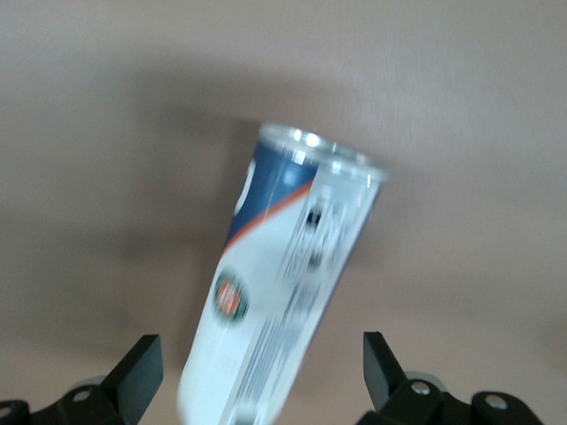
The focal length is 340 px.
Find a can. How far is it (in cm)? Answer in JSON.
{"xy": [306, 201], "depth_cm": 16.1}
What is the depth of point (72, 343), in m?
0.287
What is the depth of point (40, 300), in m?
0.276
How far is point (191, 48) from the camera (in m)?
0.212
